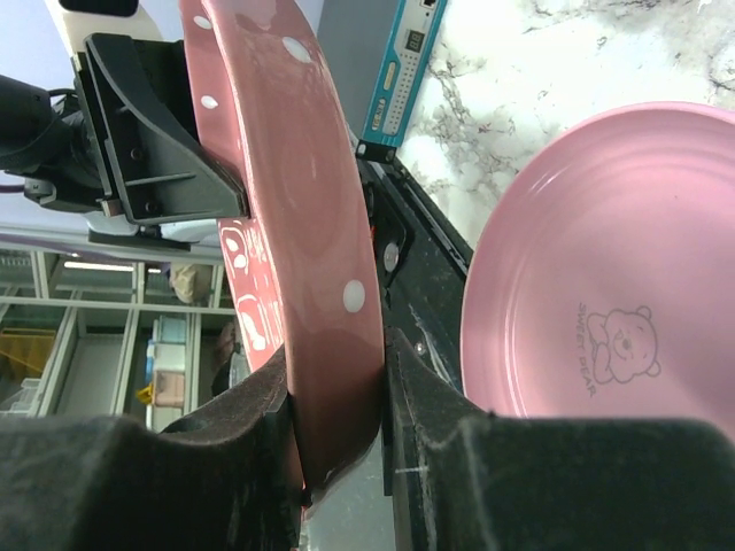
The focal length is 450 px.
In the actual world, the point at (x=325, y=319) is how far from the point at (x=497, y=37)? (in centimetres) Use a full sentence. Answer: In the real scene, the point at (x=325, y=319) and the point at (x=497, y=37) are separated by 30.9 cm, point to point.
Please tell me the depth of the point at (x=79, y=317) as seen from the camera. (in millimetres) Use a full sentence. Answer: The point at (x=79, y=317) sits 2767 mm from the camera.
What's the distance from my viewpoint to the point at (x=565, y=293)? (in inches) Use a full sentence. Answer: The distance between the lens and the point at (x=565, y=293) is 9.3 in.
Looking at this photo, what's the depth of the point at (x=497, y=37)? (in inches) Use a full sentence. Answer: The point at (x=497, y=37) is at a depth of 12.7 in.
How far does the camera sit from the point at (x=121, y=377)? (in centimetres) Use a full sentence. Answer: From the lens, the point at (x=121, y=377) is about 261.0 cm away.
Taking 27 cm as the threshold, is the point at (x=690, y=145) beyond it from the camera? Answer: No
